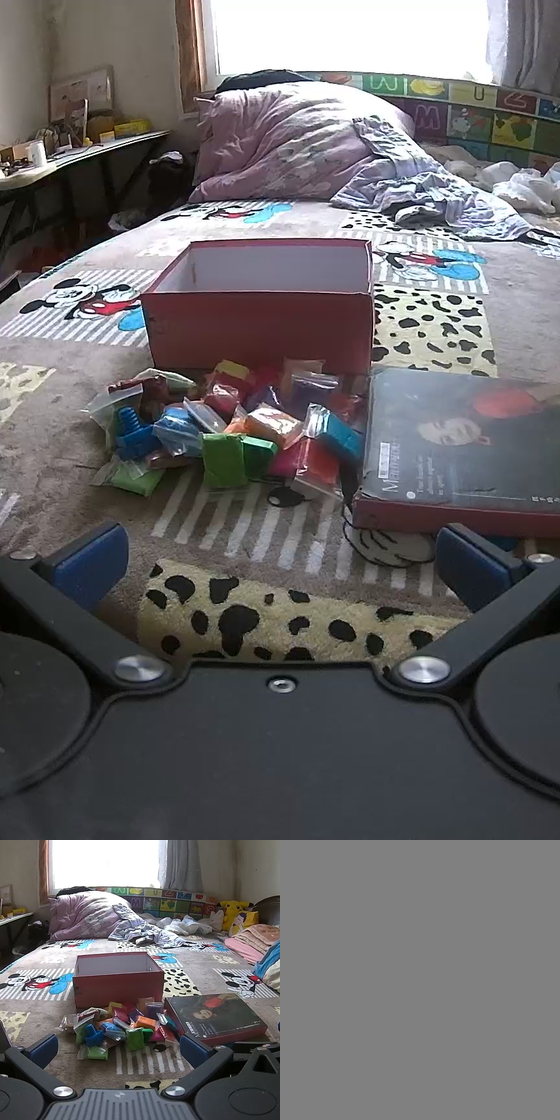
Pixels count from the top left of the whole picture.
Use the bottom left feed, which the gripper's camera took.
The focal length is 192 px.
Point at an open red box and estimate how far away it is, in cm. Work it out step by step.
Pixel: (118, 979)
Opposite edges: (72, 982), (164, 974)
Apparent size = √((164 - 72)² + (982 - 974)²) = 92 px
True size ≈ 27.2 cm
Depth = focal length · true size / apparent size = 192 · 27.2 / 92 = 56.8 cm
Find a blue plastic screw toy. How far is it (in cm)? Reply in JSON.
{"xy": [93, 1036], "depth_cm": 40.9}
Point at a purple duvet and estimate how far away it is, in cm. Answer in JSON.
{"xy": [85, 913], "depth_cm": 140.1}
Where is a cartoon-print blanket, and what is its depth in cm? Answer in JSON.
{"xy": [44, 983], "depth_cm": 73.2}
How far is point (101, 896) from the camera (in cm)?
150.4
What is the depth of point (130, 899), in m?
1.801
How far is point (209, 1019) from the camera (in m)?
0.476
